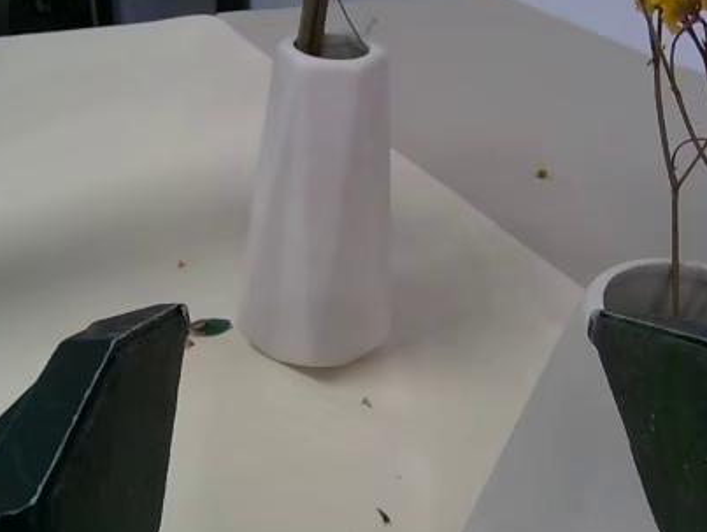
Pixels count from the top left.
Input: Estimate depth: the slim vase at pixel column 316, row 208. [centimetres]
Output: Looks like 30.0 cm.
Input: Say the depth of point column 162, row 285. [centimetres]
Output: Close to 39.8 cm.
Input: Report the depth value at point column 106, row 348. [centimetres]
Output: Around 7.5 cm.
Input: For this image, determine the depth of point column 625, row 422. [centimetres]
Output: About 9.5 cm from the camera.
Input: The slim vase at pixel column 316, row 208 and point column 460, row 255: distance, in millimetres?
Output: I'd say 171 mm.
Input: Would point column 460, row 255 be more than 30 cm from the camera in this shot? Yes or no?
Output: yes
